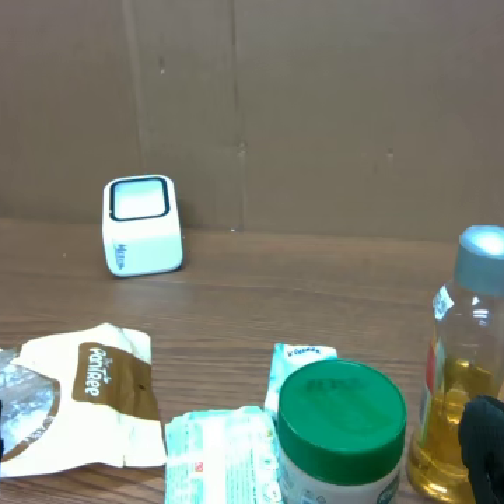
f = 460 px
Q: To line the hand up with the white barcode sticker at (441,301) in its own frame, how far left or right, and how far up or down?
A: Right 4.0 inches and down 2.0 inches.
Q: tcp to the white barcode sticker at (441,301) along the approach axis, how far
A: About 5.2 inches.
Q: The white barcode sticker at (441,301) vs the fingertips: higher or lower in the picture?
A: Higher.
